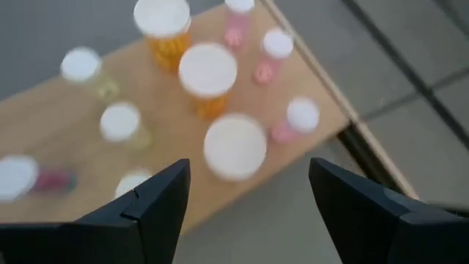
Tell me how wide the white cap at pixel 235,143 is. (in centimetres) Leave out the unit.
4.5
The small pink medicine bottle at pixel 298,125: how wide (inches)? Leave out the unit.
0.9
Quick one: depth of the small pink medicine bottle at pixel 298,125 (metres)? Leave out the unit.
0.185
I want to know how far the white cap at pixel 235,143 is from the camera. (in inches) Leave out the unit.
6.9
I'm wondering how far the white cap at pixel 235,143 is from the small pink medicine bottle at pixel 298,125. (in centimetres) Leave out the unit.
5.2
